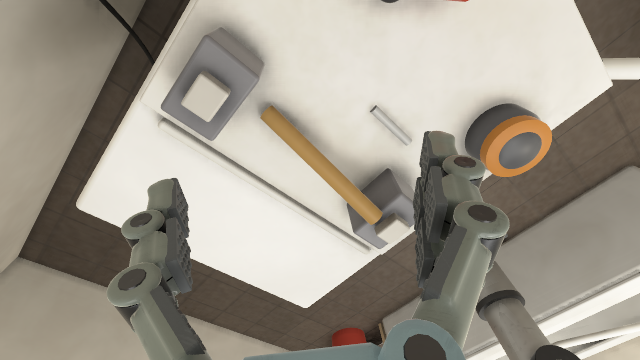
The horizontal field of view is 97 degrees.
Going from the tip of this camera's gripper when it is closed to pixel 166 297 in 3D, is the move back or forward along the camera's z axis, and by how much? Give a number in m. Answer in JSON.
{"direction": "back", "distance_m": 0.062}

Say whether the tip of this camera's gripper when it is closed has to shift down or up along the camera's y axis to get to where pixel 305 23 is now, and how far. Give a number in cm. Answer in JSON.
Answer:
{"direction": "up", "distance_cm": 22.7}

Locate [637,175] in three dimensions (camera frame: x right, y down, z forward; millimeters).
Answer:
(1824, -26, 1645)

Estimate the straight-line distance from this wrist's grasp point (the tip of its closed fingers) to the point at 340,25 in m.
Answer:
0.358

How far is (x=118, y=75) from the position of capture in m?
1.225

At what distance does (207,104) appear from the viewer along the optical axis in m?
0.358

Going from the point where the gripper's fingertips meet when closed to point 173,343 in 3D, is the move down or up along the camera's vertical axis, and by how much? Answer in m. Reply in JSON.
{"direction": "down", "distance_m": 0.041}

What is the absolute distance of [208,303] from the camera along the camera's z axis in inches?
84.76

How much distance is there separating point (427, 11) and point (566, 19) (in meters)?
0.222

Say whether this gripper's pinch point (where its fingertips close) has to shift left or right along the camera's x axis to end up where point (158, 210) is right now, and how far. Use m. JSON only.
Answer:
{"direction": "left", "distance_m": 0.058}

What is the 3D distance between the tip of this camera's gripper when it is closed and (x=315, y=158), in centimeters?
32.7

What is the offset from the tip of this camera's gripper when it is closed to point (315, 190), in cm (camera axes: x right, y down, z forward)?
(0.0, 2.1, 43.7)

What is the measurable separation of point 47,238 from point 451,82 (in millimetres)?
2249

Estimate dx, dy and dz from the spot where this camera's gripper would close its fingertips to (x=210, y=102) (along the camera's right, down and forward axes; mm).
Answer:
(-127, -97, 211)

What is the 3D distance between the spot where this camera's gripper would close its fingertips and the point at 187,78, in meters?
0.295

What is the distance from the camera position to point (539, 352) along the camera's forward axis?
0.608 meters

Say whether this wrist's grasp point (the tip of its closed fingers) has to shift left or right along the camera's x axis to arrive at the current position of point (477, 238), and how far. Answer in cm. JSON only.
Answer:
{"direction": "right", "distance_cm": 5.3}

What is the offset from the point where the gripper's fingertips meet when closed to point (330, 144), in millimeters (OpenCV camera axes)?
(28, -66, 382)

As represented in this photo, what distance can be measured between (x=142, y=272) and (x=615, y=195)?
2.384 meters

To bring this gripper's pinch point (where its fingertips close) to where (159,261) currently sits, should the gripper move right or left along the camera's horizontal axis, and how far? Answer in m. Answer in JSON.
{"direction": "left", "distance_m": 0.044}
